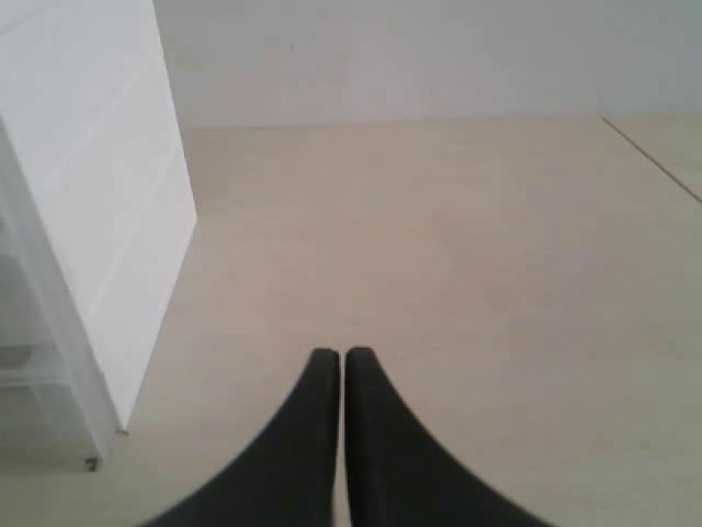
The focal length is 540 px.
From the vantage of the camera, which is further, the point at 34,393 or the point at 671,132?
the point at 671,132

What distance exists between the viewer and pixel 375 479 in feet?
0.230

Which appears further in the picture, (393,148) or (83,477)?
(393,148)

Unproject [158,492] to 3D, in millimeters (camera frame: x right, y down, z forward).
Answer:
(-82, 107, 233)

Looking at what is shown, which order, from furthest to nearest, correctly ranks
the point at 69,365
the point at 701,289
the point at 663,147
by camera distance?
1. the point at 663,147
2. the point at 701,289
3. the point at 69,365

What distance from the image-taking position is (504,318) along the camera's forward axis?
12.64 inches

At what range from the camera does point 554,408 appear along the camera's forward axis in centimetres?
26.6

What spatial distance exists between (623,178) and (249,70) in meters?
0.367

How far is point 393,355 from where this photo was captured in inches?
11.71

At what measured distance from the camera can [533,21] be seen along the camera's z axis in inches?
21.03

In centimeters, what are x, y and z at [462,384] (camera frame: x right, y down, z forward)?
(5.8, 7.4, 28.0)

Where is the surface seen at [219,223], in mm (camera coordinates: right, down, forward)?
(-100, -14, 416)

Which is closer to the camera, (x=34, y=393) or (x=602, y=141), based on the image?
(x=34, y=393)

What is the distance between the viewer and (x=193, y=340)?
30.9cm

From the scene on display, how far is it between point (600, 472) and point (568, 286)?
0.435 feet

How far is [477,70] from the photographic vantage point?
0.562m

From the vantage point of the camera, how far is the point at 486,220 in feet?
1.356

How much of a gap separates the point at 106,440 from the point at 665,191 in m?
0.438

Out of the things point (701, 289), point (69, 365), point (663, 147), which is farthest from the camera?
point (663, 147)

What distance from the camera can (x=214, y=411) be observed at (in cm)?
26.8

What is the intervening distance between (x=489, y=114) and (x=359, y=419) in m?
0.550

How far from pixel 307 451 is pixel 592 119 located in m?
0.589

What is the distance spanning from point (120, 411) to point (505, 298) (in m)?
0.224
